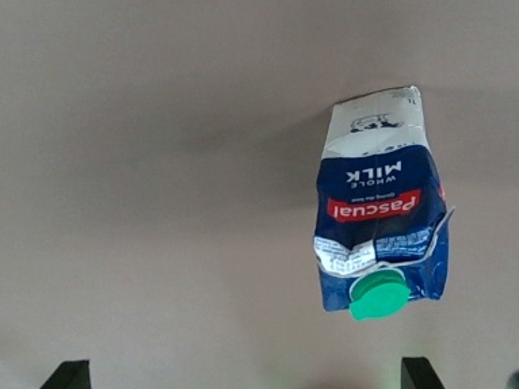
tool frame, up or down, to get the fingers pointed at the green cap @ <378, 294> down
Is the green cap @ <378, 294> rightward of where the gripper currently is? yes
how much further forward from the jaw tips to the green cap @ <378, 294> 4.9in
